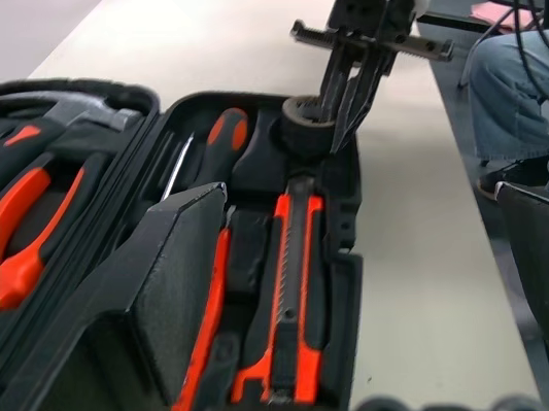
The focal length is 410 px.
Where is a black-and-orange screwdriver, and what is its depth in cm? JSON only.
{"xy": [284, 339], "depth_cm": 19.7}
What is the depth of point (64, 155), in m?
0.266
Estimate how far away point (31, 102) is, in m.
0.298
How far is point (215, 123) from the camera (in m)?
0.303
